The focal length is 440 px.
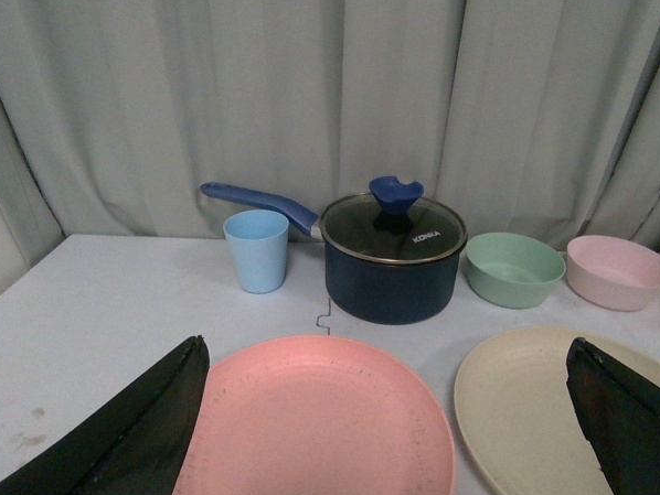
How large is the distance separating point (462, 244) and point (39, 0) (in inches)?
20.81

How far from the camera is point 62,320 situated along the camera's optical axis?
0.508m

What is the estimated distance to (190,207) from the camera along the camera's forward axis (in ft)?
2.033

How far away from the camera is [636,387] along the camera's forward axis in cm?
8.0

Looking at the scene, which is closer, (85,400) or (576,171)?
(85,400)

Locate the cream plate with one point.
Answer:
[527, 408]

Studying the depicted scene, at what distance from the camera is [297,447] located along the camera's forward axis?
36.3 cm

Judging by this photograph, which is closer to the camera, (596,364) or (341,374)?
(596,364)

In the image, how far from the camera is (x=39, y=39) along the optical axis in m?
0.492

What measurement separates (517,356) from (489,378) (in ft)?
0.155

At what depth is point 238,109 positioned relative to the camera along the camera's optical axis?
1.737ft

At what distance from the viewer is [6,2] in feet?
1.540

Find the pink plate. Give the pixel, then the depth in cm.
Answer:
[318, 419], 38.7 cm

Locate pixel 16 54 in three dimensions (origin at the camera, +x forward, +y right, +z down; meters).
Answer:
(0.499, -0.354, -0.217)

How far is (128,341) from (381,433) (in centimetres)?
28.9

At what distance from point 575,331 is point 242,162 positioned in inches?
17.31

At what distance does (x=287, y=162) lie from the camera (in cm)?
57.0

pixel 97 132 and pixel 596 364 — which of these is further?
pixel 97 132

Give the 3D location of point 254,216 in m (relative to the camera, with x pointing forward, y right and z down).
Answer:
(0.554, -0.094, -0.039)
